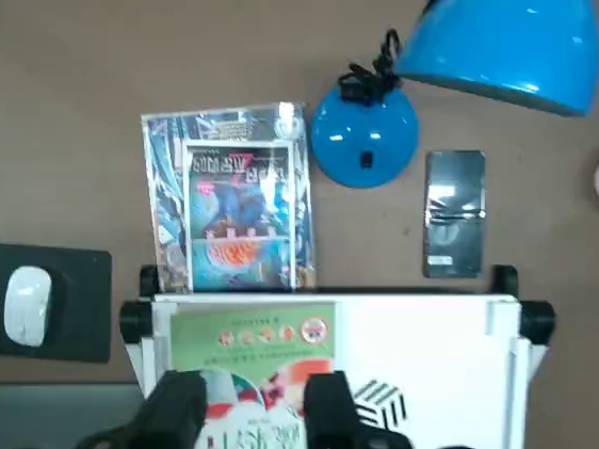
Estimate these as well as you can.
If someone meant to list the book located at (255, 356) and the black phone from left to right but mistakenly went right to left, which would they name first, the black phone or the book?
The black phone.

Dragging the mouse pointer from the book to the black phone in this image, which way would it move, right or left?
Right.

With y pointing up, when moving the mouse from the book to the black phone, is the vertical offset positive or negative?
Positive.

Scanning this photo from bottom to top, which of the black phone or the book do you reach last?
The black phone.

